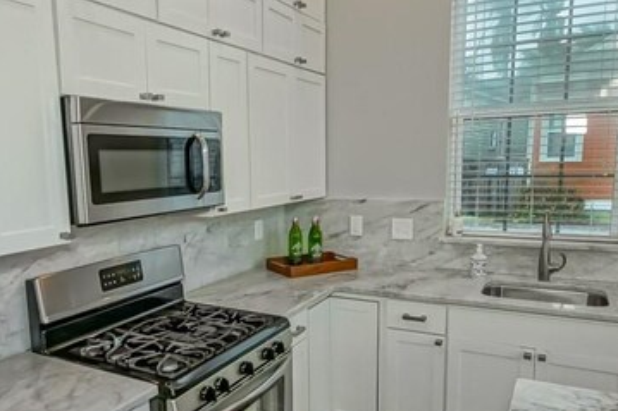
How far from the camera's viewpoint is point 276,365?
6.54 ft

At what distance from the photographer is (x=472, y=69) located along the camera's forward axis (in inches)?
121

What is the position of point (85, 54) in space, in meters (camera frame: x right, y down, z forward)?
(-0.74, -0.50, 1.69)

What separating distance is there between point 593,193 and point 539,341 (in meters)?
0.94

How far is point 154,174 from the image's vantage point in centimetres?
192

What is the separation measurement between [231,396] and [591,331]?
1599 mm

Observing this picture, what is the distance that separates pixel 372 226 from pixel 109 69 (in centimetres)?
194

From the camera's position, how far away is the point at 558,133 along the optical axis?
2.86 meters

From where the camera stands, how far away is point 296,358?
2394 mm

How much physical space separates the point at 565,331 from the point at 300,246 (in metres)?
1.50

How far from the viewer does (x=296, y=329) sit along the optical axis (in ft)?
7.72

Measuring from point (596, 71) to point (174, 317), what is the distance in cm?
250

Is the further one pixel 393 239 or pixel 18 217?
pixel 393 239

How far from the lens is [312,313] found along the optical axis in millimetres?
2535

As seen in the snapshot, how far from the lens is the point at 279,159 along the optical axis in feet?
9.33

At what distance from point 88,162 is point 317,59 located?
1918mm

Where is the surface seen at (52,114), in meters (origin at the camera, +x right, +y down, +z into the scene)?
(-0.80, -0.28, 1.59)

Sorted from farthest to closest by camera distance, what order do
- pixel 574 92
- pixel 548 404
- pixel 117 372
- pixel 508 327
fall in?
pixel 574 92 → pixel 508 327 → pixel 117 372 → pixel 548 404

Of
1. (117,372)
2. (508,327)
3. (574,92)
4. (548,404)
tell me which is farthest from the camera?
(574,92)

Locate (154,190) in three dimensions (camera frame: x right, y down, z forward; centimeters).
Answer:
(-59, -6, 192)

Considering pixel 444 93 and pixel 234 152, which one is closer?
pixel 234 152

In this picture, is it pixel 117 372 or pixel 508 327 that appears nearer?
pixel 117 372

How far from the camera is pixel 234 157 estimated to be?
2.46 meters
